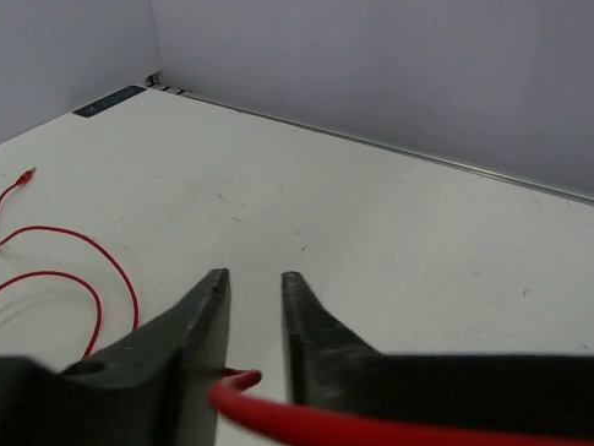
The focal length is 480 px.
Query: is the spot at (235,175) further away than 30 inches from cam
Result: no
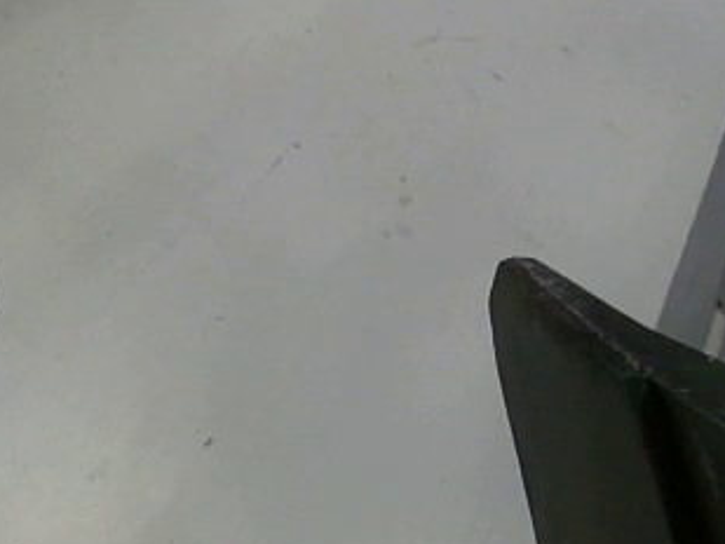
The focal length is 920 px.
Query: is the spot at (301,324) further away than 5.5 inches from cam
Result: yes
